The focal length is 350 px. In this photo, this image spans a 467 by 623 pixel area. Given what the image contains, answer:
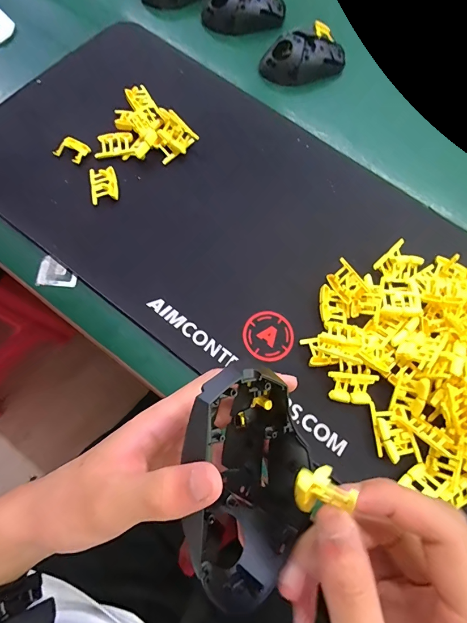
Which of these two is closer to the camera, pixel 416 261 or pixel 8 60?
pixel 416 261

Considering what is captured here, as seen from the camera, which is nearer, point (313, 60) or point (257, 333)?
point (257, 333)

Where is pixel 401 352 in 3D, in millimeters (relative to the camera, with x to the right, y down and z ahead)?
(150, 37, 309)

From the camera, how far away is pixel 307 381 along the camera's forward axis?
0.315m

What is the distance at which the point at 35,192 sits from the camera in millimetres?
362

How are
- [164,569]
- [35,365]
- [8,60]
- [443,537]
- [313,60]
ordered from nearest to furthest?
[443,537] < [164,569] < [313,60] < [8,60] < [35,365]

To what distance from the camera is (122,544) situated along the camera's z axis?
37.2 cm

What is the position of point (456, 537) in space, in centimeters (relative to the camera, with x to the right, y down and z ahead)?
(9.0, 9.1, 14.0)

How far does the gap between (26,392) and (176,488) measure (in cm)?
109.8

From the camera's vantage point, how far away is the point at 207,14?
0.481m

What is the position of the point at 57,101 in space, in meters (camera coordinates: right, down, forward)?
(-0.201, -0.239, 0.397)

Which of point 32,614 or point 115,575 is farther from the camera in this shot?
point 115,575

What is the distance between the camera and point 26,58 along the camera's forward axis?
53.8 centimetres

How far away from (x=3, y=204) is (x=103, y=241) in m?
0.106

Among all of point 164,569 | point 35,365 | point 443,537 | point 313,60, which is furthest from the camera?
point 35,365

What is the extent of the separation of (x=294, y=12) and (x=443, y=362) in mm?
889

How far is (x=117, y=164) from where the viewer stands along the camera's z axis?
0.381m

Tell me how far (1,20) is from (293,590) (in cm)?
64.9

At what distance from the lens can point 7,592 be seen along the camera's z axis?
21.3cm

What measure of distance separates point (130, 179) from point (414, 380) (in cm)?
34.8

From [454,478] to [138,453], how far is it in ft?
0.830

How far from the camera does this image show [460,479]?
0.279 meters

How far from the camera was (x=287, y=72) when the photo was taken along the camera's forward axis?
441 mm
